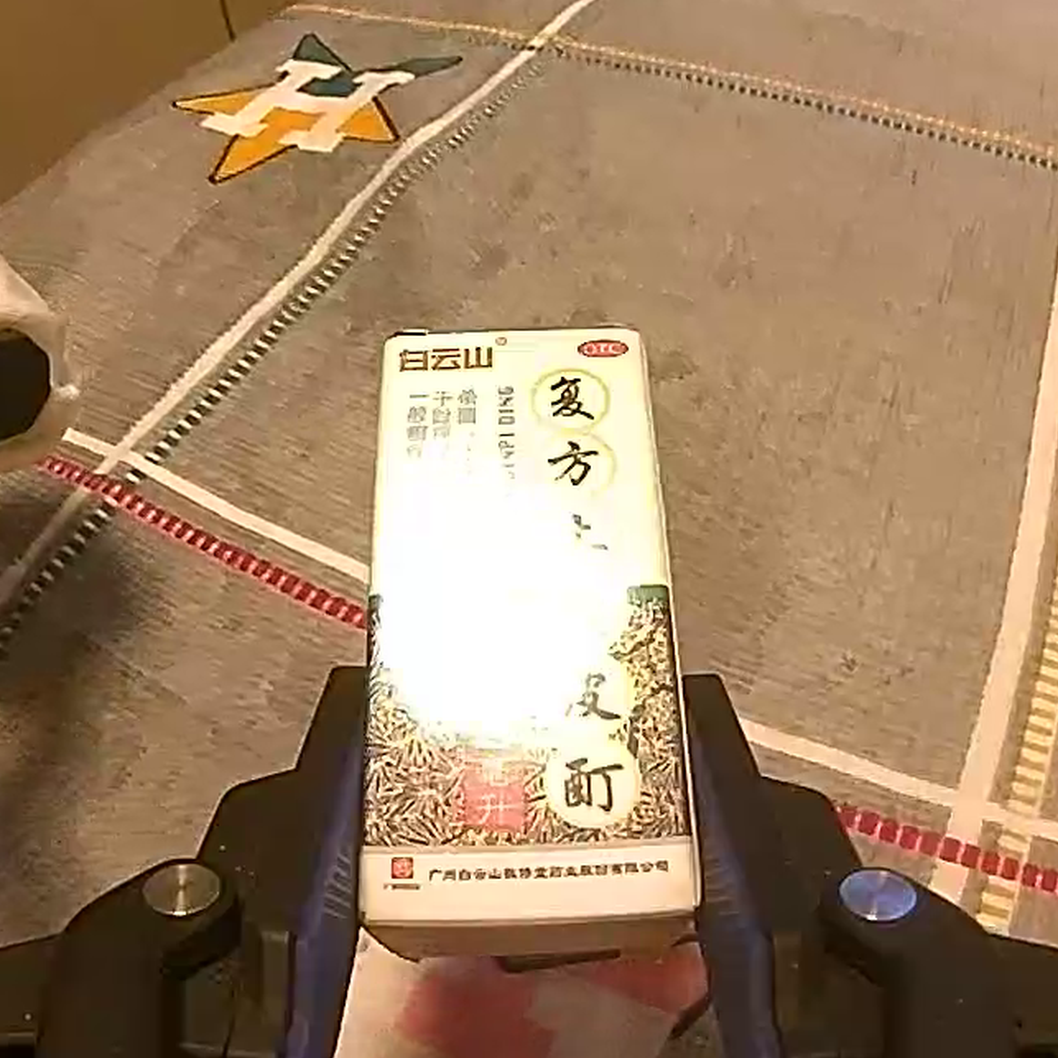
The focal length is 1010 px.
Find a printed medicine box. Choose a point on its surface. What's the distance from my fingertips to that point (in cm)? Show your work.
Where the fingertips would meet: pixel (523, 714), depth: about 12.9 cm
Printed medicine box: pixel (520, 617), depth: about 10.9 cm
Ahead = object depth - fingertip depth = 10.9 - 12.9 = -2.0 cm
Right of the fingertips: about -0.1 cm
Down from the fingertips: about -1.7 cm
Straight-line distance = sqrt(ahead^2 + right^2 + down^2) = sqrt((-2.0)^2 + (-0.1)^2 + (-1.7)^2) = 2.6 cm
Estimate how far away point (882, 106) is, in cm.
32.6
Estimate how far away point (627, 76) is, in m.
0.350
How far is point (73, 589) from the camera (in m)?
0.211
